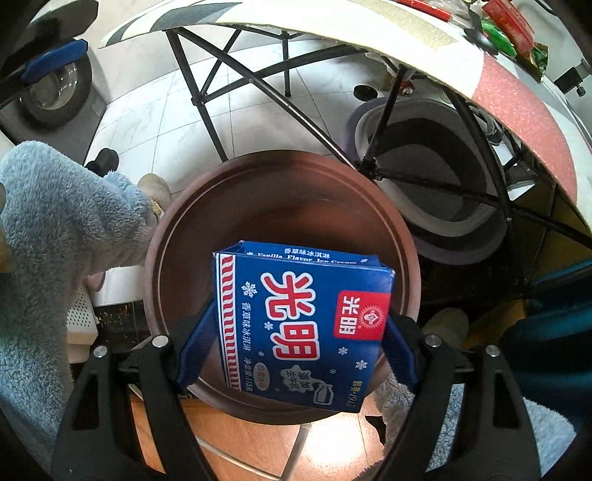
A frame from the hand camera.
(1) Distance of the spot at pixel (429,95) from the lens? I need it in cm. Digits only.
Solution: 71.2
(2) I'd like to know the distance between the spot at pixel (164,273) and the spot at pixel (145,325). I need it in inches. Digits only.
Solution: 18.2
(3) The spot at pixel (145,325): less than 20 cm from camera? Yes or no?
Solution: No
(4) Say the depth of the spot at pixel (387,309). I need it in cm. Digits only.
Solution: 8.5
